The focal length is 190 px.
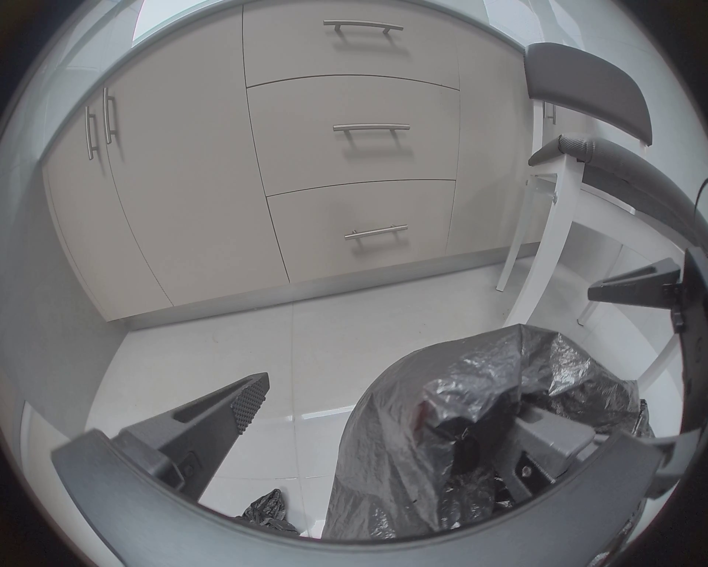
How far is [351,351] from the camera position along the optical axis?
43.6cm

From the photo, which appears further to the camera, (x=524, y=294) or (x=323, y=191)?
(x=323, y=191)

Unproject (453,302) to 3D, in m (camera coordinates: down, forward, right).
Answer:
(0.057, 0.541, 0.305)

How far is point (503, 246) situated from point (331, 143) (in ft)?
2.164

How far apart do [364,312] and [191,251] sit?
1.569ft

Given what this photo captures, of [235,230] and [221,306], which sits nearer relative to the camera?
[235,230]

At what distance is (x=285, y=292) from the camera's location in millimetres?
561

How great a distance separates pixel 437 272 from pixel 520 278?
1.178ft

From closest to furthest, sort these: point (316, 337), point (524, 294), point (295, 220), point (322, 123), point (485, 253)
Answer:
point (524, 294) < point (322, 123) < point (295, 220) < point (316, 337) < point (485, 253)

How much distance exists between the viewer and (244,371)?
39.6cm

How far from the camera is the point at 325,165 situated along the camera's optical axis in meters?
0.343

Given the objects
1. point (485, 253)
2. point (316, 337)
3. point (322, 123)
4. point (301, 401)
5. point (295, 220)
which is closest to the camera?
point (322, 123)

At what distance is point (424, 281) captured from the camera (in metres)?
0.634

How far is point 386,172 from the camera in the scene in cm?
37.5

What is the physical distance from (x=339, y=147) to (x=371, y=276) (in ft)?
1.242

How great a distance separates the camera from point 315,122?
0.289 metres

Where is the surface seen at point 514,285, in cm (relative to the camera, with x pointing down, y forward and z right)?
(0.7, 57.4, 59.8)

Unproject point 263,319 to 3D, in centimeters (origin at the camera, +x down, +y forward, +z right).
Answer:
(10.8, 53.6, -27.0)

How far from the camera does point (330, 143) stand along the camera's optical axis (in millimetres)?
319

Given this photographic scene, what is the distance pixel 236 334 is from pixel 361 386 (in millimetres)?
381

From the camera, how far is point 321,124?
29.3cm

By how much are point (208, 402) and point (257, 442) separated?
35.5 centimetres

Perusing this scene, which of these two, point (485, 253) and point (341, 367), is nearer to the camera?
point (341, 367)
